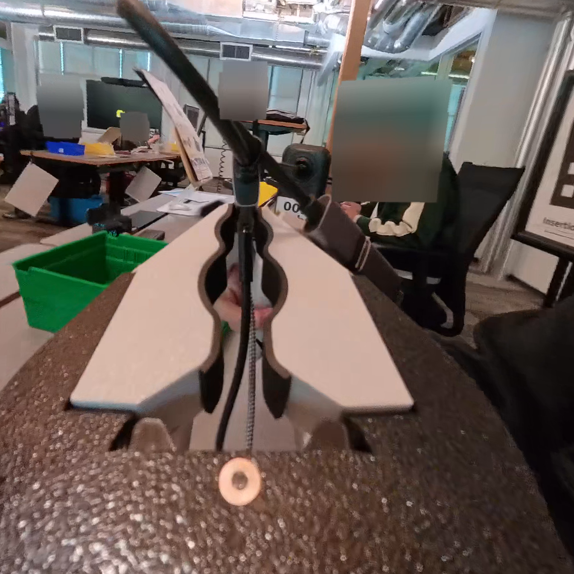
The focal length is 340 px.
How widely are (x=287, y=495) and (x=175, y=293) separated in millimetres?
53

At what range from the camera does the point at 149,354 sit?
7.2 cm

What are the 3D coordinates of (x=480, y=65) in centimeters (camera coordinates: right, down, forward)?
(180.8, -213.8, 330.0)

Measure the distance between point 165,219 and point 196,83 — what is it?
118.5 cm

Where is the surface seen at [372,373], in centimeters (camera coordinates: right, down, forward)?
(1.6, 1.7, 7.6)

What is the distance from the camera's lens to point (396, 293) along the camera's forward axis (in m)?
0.275

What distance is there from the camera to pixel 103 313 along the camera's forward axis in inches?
3.15

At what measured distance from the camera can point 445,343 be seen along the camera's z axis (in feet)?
1.495

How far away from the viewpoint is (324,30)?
465.5 centimetres

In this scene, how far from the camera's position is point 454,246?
4.371 ft

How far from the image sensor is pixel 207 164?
4.614 ft

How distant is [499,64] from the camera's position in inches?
128.80

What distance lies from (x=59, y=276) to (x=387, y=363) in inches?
18.62

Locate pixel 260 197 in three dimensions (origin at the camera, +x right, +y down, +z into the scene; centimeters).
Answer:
(-5.8, -18.5, 67.5)

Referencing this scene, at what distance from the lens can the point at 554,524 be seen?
0.358 m

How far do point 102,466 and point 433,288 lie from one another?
4.667 ft

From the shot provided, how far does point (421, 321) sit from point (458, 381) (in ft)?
4.515
